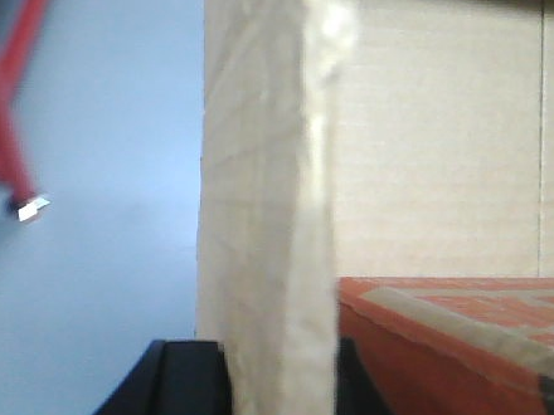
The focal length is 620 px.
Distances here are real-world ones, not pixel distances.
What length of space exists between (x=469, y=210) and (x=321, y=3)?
22.7 centimetres

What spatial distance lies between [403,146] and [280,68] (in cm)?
20.3

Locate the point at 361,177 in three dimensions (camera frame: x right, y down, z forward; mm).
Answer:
(37, -13, 275)

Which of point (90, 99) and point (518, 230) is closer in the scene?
point (518, 230)

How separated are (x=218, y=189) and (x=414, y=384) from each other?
101 mm

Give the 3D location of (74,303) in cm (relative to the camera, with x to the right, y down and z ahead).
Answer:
(-35.9, 17.1, 109.1)

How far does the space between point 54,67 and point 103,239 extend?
30.9 cm

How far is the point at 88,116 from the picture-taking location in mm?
1051

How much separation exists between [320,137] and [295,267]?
1.6 centimetres

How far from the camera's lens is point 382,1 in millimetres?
280

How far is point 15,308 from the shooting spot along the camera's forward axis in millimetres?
1062

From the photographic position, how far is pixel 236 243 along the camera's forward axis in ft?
0.37

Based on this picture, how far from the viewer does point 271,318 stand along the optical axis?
79 millimetres

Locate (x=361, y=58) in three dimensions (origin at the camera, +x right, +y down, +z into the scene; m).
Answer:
(0.037, -0.066, 0.278)

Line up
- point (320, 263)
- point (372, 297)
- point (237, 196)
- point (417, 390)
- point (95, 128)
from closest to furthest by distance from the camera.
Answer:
point (320, 263) → point (237, 196) → point (417, 390) → point (372, 297) → point (95, 128)

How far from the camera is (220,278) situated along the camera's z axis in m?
0.13

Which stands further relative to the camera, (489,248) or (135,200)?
(135,200)

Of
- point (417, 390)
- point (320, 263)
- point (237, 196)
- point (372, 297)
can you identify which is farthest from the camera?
point (372, 297)

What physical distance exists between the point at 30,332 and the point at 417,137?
3.168ft

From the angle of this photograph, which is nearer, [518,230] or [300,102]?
[300,102]

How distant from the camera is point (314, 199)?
0.240ft

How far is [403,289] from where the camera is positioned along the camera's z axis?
0.25m

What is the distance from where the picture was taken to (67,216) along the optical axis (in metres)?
1.06
